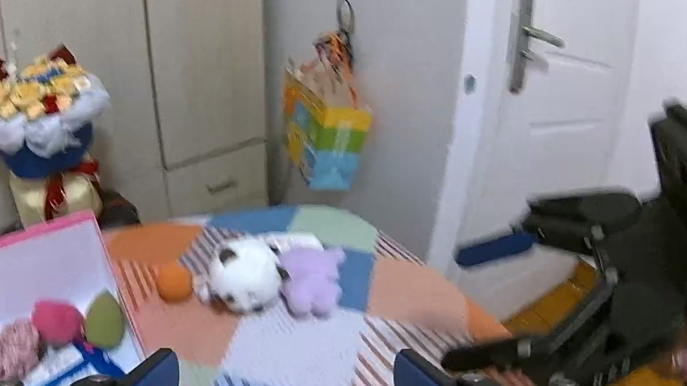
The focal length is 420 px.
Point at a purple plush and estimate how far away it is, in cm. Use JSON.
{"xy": [314, 278], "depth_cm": 44.4}
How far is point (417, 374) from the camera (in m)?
0.116
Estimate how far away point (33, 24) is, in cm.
71.3
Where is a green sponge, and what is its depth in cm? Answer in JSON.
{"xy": [104, 323], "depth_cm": 37.6}
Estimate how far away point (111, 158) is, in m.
1.003
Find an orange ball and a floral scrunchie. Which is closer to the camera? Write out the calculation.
Orange ball: at (174, 281), depth ≈ 44.6 cm
Floral scrunchie: at (4, 348), depth ≈ 32.6 cm
Comparison: 32.6 < 44.6
Closer to the camera: floral scrunchie
